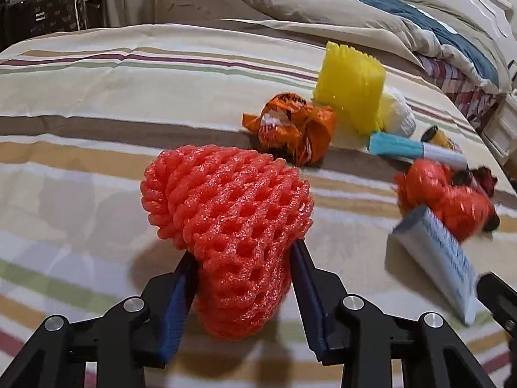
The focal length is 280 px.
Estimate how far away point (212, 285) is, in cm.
9.0
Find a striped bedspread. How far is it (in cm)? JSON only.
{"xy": [14, 218], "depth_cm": 13.5}
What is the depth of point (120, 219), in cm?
15.1
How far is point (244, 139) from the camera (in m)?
0.210
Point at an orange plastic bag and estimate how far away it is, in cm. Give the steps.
Location: (298, 128)
Opposite edges: (260, 114), (329, 143)
Apparent size = √((329 − 260)² + (143 − 114)²) = 75 px
Actual size ≈ 5.4 cm
Depth = focal length × actual size ÷ apparent size = 280 × 5.4 ÷ 75 = 20.2 cm
